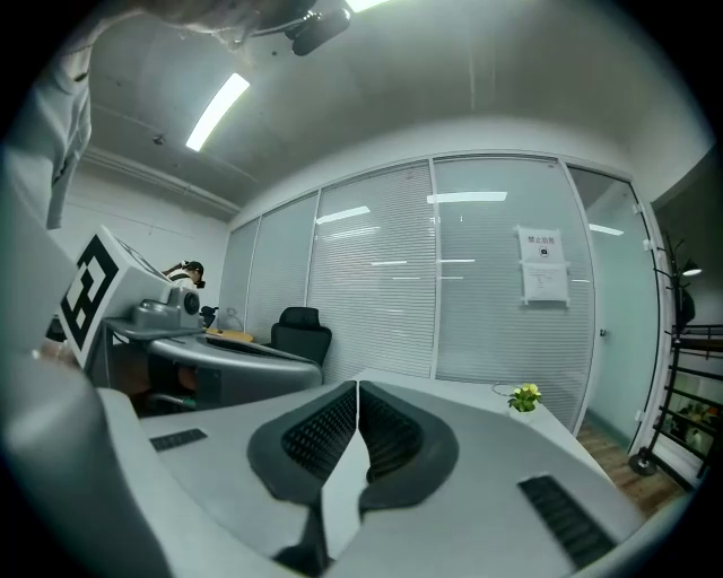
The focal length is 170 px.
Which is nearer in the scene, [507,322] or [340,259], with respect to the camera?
[507,322]

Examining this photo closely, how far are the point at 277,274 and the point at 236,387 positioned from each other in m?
1.79

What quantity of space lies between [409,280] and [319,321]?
0.70m

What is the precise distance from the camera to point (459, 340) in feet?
2.95

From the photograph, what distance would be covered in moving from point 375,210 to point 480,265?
0.84 meters

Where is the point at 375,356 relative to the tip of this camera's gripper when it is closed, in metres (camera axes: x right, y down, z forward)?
(0.098, 0.367, 0.991)

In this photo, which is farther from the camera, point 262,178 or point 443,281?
point 262,178

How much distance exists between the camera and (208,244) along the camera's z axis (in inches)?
86.62

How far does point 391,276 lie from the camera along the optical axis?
44.10 inches

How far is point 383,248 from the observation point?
1169 mm

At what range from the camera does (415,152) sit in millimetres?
1148

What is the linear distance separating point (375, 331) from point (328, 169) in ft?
5.48

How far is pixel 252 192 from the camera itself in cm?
227.8

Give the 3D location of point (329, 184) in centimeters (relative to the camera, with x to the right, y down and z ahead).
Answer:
(-31.7, -106.1, 148.0)

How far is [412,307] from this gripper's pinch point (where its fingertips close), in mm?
982

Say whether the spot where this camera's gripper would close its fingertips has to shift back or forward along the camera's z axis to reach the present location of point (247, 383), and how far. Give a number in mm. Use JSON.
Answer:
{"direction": "back", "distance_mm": 33}

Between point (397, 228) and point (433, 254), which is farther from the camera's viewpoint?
point (397, 228)

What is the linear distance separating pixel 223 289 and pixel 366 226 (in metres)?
2.49

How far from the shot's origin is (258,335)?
5.559ft

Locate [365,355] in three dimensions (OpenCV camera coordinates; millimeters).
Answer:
(24, 423, 1129)

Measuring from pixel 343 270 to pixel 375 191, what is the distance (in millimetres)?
701

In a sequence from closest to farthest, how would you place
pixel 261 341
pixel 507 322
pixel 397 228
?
pixel 507 322
pixel 397 228
pixel 261 341

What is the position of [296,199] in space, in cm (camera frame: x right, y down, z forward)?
(-72.9, -105.2, 169.3)

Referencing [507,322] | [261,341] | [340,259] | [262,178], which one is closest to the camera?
[507,322]

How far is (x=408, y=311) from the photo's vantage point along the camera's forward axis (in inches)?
41.11

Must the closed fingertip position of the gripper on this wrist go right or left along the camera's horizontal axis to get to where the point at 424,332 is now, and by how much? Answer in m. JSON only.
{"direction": "right", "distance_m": 0.384}

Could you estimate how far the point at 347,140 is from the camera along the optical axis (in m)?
1.50
